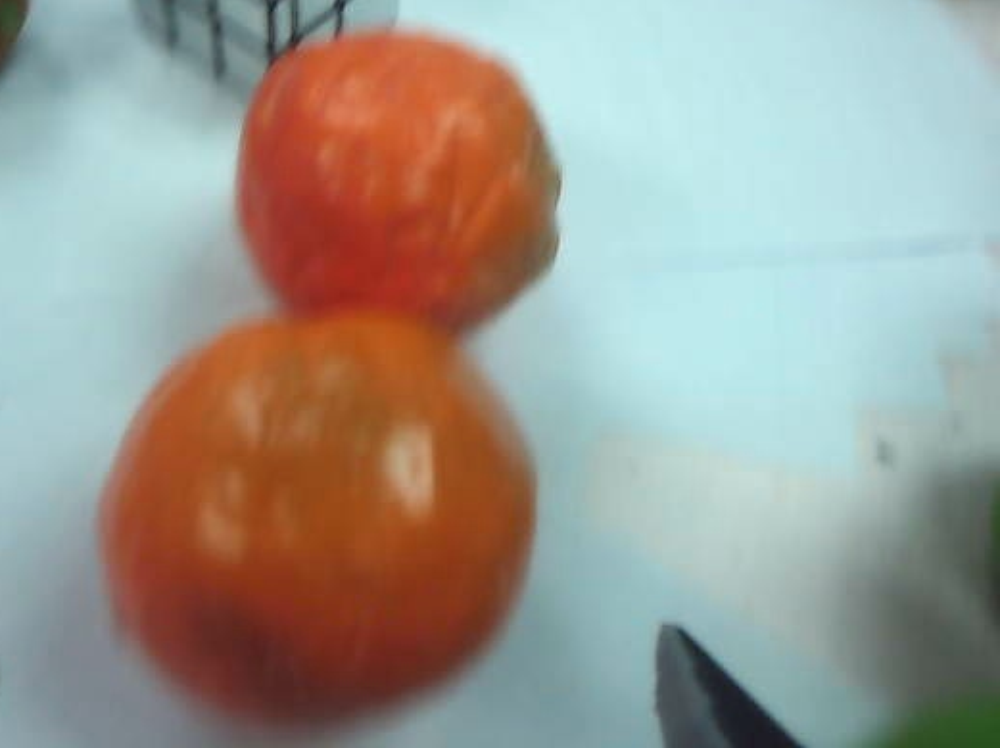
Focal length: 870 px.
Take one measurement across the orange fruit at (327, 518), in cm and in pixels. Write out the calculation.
Actual size ≈ 7.0 cm
Opposite edges: (103, 541), (534, 497)
Apparent size = √((534 - 103)² + (541 - 497)²) = 433 px
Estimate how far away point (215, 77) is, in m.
0.260
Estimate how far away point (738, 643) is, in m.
0.191
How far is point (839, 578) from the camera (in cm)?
20.0
